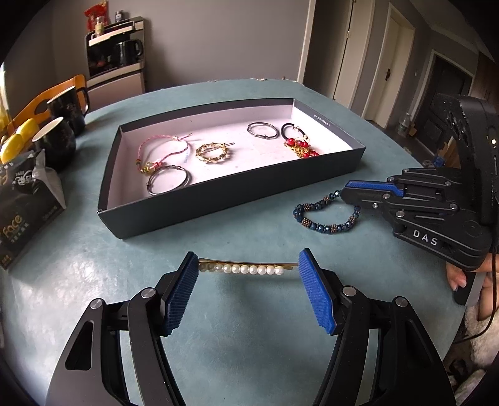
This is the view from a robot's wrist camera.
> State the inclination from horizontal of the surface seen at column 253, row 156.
1°
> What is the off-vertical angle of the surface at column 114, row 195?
4°
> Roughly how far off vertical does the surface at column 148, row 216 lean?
2°
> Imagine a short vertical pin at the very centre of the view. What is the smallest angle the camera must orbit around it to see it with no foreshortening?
48°
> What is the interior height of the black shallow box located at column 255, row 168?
1.5 inches
